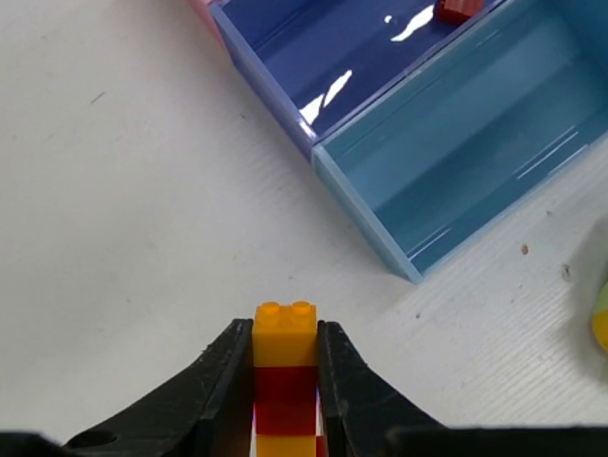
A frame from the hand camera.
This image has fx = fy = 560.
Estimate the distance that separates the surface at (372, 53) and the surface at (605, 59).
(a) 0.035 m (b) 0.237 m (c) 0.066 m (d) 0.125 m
(d) 0.125 m
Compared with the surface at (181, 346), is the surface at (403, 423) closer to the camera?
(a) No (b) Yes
(b) Yes
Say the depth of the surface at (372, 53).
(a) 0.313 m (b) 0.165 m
(a) 0.313 m
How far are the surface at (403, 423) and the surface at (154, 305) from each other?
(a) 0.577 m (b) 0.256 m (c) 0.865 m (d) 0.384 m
(b) 0.256 m
